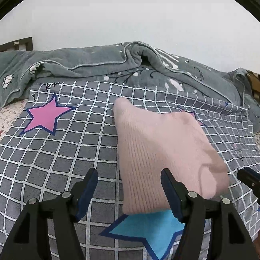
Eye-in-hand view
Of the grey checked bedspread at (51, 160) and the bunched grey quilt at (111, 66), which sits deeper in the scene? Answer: bunched grey quilt
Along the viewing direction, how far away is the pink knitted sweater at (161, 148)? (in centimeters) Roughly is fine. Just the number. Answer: 19
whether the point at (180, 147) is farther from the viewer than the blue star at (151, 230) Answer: yes
